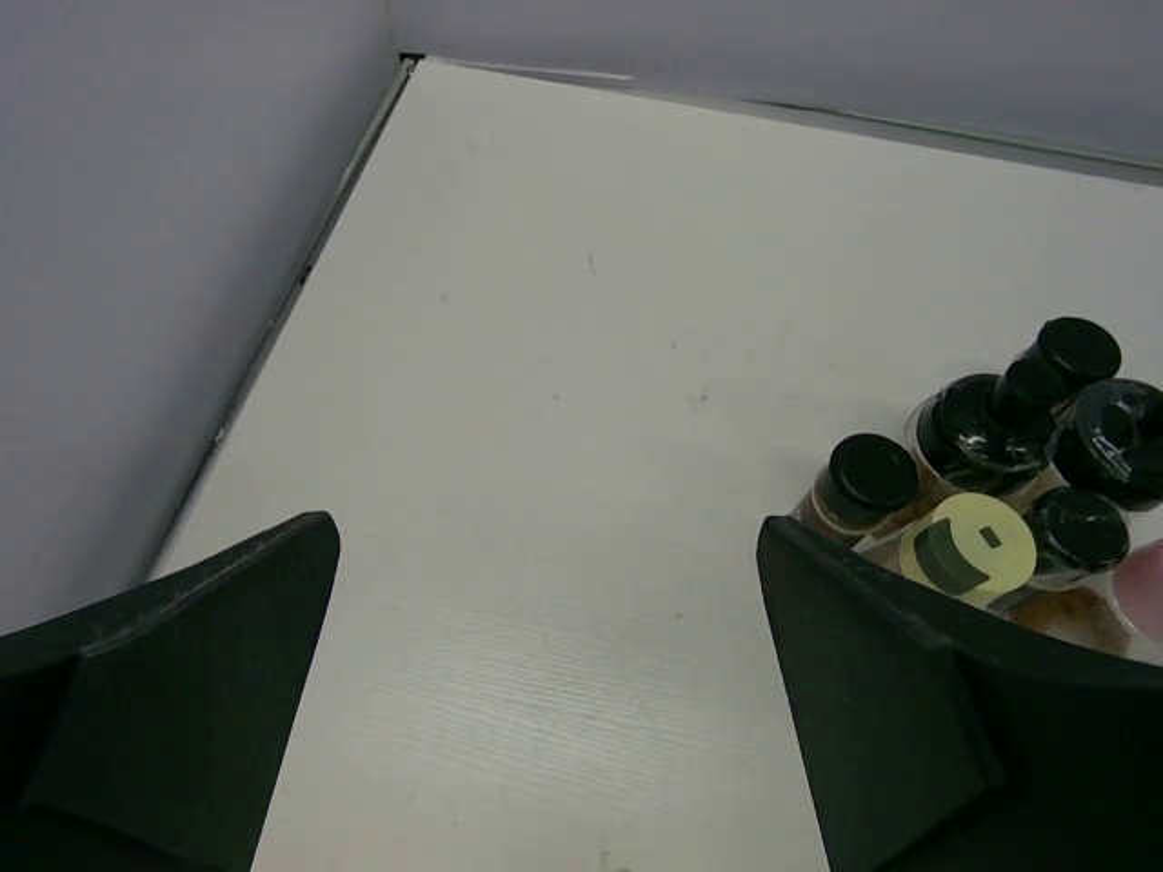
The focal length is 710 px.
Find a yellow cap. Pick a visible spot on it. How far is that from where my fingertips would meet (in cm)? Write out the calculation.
Where the fingertips would meet: pixel (547, 529), depth: about 14.9 cm
Yellow cap: pixel (969, 545), depth: about 30.4 cm
Forward = object depth - fingertip depth = 30.4 - 14.9 = 15.5 cm
Right of the fingertips: about 17.6 cm
Down from the fingertips: about 2.5 cm
Distance = sqrt(forward^2 + right^2 + down^2) = sqrt(15.5^2 + 17.6^2 + 2.5^2) = 23.6 cm
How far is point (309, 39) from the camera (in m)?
0.519
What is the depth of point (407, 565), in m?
0.407
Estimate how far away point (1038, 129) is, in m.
0.587
